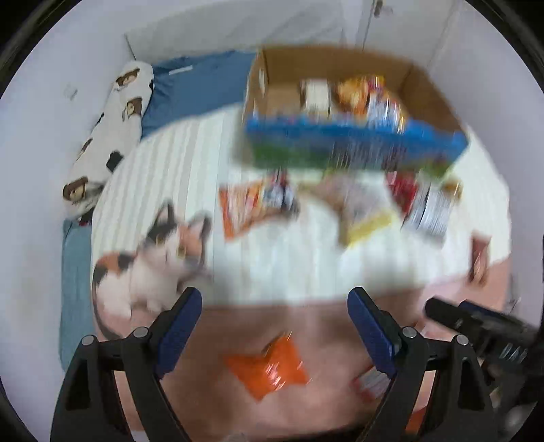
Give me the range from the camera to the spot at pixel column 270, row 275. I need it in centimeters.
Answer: 26.2
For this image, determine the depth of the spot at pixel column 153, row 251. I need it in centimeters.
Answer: 27.8
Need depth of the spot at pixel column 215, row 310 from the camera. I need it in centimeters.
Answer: 25.9
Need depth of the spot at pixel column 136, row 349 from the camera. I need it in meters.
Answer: 0.057
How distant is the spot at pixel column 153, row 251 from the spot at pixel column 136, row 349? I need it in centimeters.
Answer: 25.6
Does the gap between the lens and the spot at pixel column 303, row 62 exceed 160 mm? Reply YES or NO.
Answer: YES
